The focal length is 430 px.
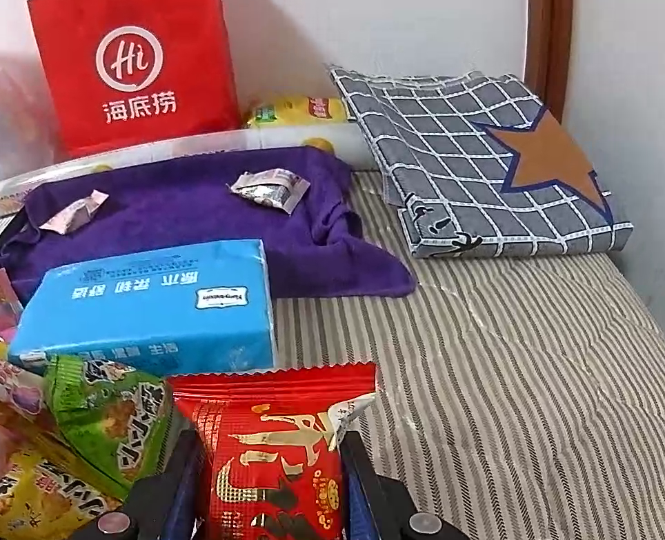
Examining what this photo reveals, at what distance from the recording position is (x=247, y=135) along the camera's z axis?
1.488 ft

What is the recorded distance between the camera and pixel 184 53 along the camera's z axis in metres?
0.42

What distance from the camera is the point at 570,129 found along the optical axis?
0.57 m

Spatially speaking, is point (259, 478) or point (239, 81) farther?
point (239, 81)

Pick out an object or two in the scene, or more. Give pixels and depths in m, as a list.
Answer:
- star (550, 155): 0.431 m
- red snack packet (275, 487): 0.087 m
- red paper bag (137, 59): 0.416 m
- blue tissue pack (151, 307): 0.211 m

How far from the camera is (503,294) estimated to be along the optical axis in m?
0.32

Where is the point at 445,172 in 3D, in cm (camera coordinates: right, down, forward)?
(11.0, -9.6, 39.6)

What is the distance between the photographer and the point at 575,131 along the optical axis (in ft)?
1.82

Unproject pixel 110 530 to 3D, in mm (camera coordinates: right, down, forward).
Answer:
(-41, 48, 60)

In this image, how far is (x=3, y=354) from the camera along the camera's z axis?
7.29 inches

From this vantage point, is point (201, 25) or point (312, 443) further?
point (201, 25)

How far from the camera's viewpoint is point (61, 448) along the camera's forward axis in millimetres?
168

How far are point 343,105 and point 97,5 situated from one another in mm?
340

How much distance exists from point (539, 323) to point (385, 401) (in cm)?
14.3

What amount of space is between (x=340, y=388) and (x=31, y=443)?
17.2 centimetres

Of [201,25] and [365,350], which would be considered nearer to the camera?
[365,350]

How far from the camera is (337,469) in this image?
3.62 inches

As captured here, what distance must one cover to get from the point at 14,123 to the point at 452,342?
0.56 metres
